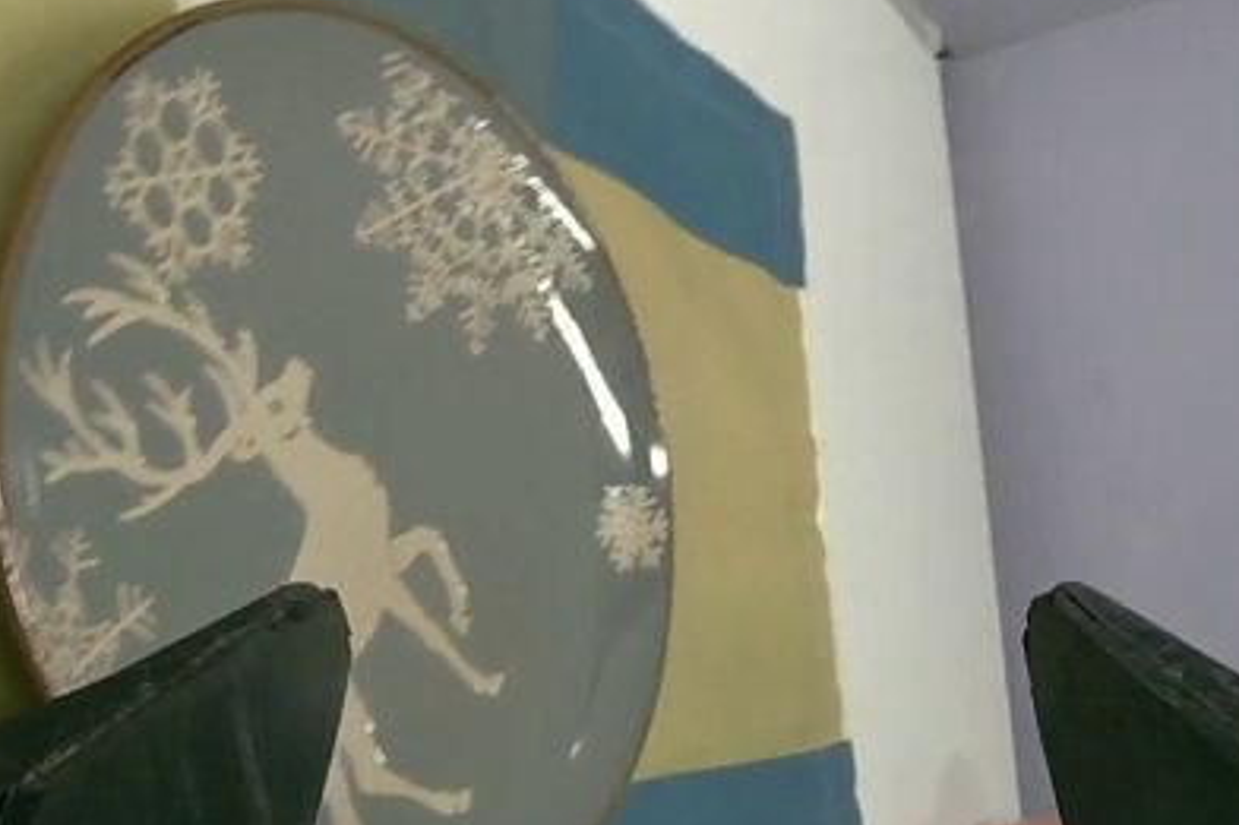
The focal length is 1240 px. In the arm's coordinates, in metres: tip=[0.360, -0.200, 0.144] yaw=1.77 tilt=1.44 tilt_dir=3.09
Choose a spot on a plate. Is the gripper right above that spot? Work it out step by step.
Plate: at (317, 336)
Going straight down, the gripper lands at: (24, 711)
Gap right in the picture ≈ 0.044 m
Gap up in the picture ≈ 0.090 m
Picture right, in the arm's axes = (cos(yaw), sin(yaw)) = (cos(1.77), sin(1.77)) = (-0.198, 0.980)
Picture up, in the arm's axes = (-sin(yaw), cos(yaw)) = (-0.980, -0.198)
Move = gap right × picture right + gap up × picture up = 0.044 × (-0.198, 0.980) + 0.090 × (-0.980, -0.198) = (-0.097, 0.025) m
New position = tip + move = (0.360, -0.200) + (-0.097, 0.025) = (0.263, -0.175) m
Distance to move = √((-0.097)² + 0.025²) = 0.100 m
Lined up (within 0.02 m)? 0.100 ≥ 0.02, so no
